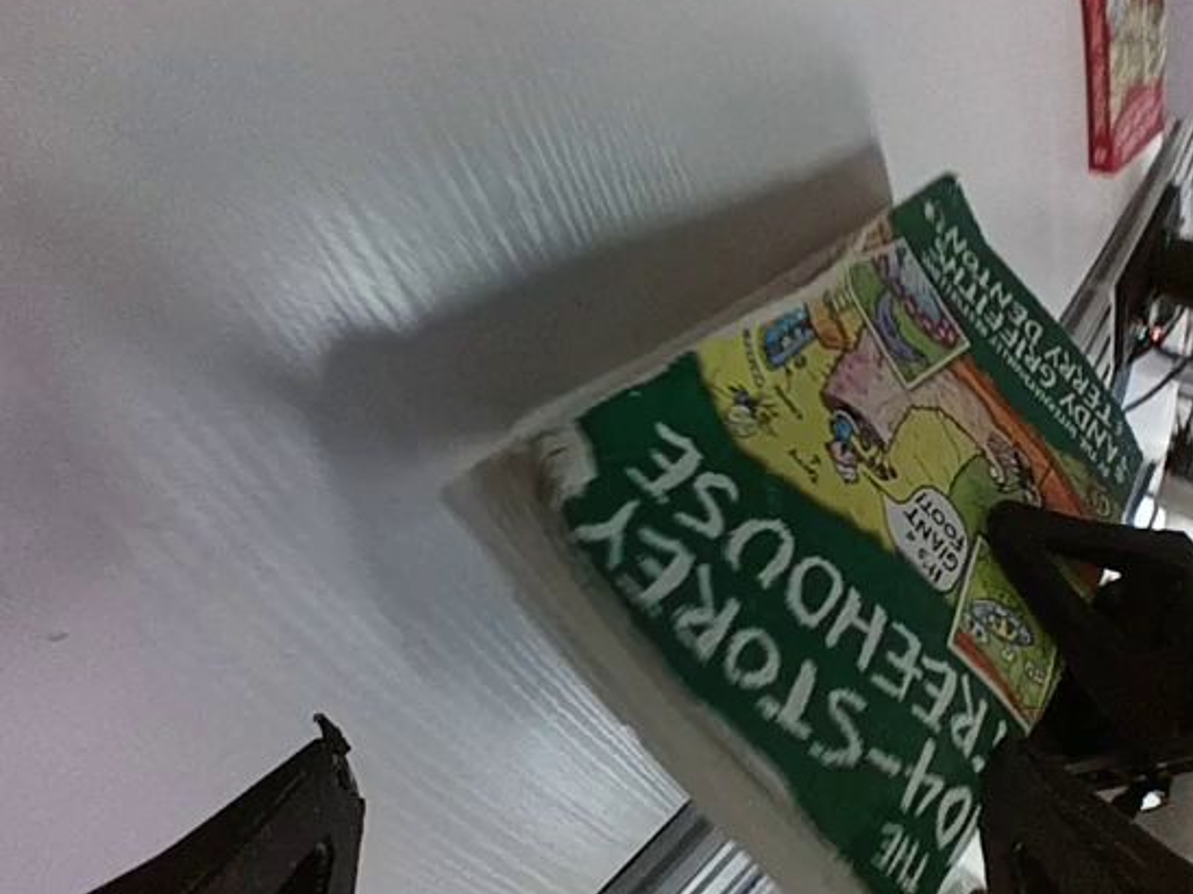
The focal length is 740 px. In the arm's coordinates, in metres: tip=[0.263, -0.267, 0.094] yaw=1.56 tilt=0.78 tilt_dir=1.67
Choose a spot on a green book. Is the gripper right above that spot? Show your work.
Green book: at (828, 534)
Going straight down, the gripper lands at: (381, 541)
Gap right in the image ≈ 0.072 m
Gap up in the image ≈ 0.003 m
Image right, in the arm's axes = (cos(yaw), sin(yaw)) = (cos(1.56), sin(1.56)) = (0.011, 1.000)
Image up, in the arm's axes = (-sin(yaw), cos(yaw)) = (-1.000, 0.011)
Move = gap right × image right + gap up × image up = 0.072 × (0.011, 1.000) + 0.003 × (-1.000, 0.011) = (-0.002, 0.072) m
New position = tip + move = (0.263, -0.267) + (-0.002, 0.072) = (0.261, -0.195) m
Distance to move = √((-0.002)² + 0.072²) = 0.072 m
Lined up (within 0.02 m)? 0.072 ≥ 0.02, so no
